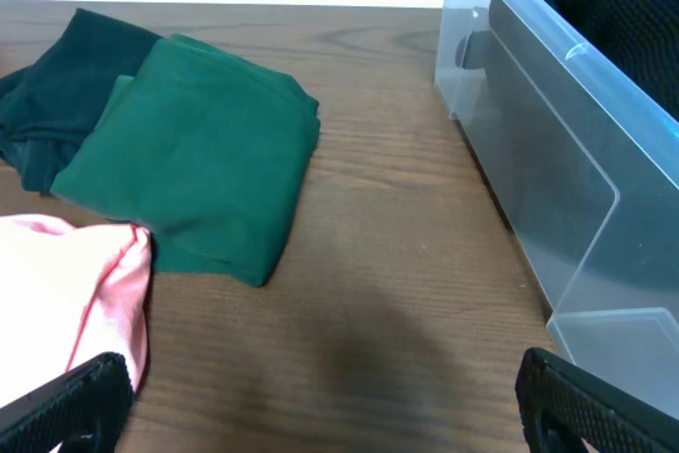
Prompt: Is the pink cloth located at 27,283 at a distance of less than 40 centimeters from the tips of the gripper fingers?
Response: yes

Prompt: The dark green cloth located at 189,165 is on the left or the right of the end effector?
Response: left

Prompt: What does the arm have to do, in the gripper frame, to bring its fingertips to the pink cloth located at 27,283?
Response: 14.2 centimeters left, then 4.1 centimeters down, then 9.7 centimeters forward

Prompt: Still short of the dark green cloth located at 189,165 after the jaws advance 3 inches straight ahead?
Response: yes

